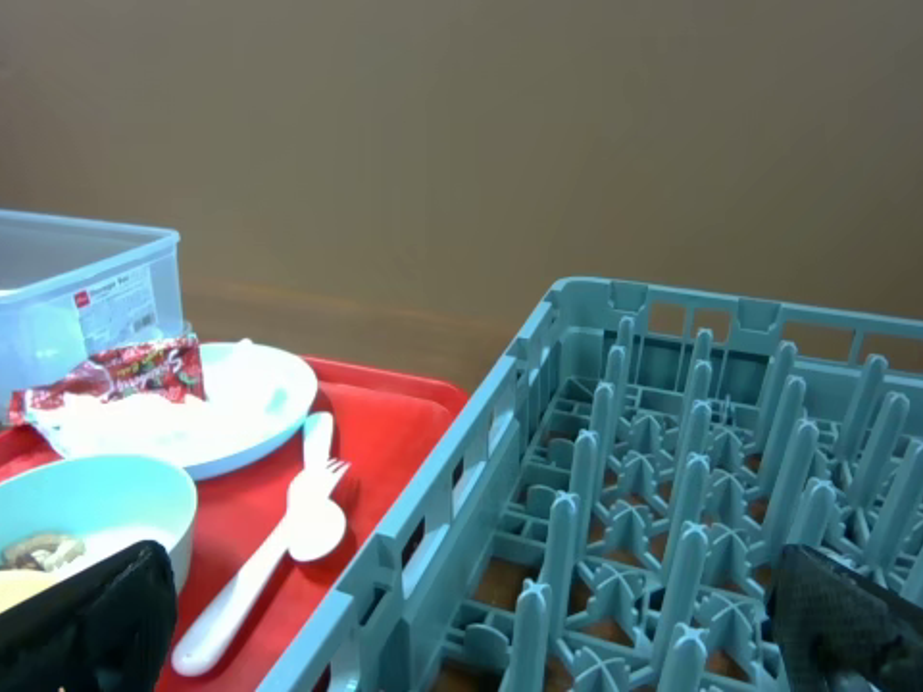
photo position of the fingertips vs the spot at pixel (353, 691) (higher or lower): Higher.
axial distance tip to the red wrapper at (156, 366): 32.4 centimetres.
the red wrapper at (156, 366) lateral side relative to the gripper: Left.
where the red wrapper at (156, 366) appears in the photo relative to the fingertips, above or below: Above.
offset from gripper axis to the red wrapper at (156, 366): 22.8 centimetres left, 12.7 centimetres down.
